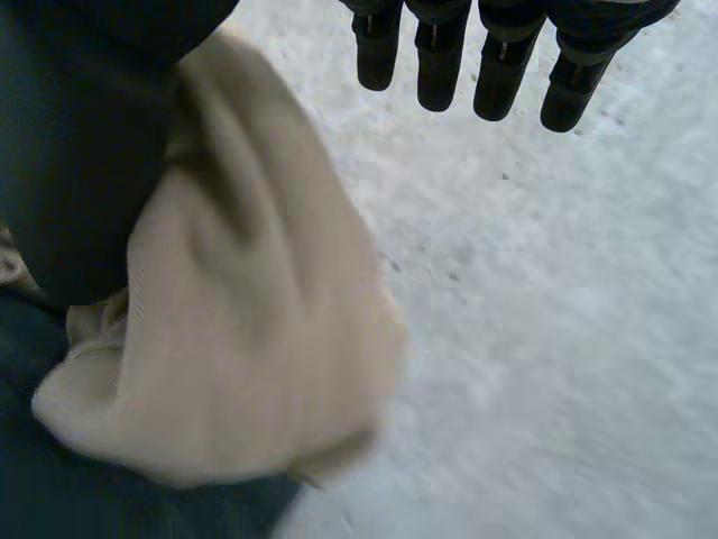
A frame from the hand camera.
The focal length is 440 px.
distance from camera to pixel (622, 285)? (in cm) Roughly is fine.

55 cm.

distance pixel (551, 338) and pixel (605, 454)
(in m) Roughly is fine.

0.16 m.

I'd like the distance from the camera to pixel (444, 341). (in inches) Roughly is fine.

22 in.

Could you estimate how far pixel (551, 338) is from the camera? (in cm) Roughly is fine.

55 cm.

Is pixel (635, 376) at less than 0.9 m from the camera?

Yes.

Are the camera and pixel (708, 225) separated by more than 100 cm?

No.

